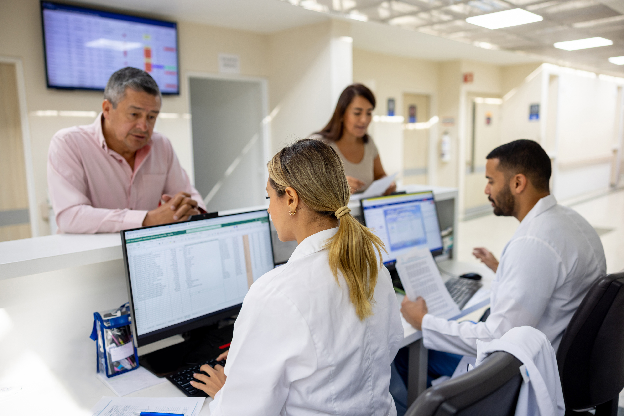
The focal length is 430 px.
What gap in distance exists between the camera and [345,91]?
2.65 meters

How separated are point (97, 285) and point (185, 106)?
3.24 m

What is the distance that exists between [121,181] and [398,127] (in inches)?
206

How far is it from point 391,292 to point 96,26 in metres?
3.64

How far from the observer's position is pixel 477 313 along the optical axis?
3.53 m

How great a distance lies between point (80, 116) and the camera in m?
3.73

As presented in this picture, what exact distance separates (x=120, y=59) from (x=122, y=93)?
2.49 meters

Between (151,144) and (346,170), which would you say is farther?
(346,170)

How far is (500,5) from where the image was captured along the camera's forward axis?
248 cm

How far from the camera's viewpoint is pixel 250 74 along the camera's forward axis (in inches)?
191

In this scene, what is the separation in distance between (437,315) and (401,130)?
5120 millimetres

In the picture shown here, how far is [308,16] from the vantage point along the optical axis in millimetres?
4203

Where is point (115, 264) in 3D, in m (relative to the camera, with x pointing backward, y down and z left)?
(-1.46, 0.19, 0.67)

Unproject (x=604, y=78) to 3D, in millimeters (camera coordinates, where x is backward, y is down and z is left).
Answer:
(-9750, -2942, -6650)

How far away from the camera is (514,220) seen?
7.15m

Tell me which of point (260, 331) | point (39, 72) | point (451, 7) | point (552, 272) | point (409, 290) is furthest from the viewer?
point (39, 72)

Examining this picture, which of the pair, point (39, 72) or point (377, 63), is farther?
point (377, 63)

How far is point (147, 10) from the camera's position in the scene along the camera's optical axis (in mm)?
3887

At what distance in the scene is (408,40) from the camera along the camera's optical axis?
5449mm

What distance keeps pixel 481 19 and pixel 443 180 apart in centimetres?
490

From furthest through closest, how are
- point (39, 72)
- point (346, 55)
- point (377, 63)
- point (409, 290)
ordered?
point (377, 63), point (346, 55), point (39, 72), point (409, 290)

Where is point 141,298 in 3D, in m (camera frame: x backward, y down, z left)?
(-1.23, 0.26, 0.49)

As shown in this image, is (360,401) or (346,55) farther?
(346,55)
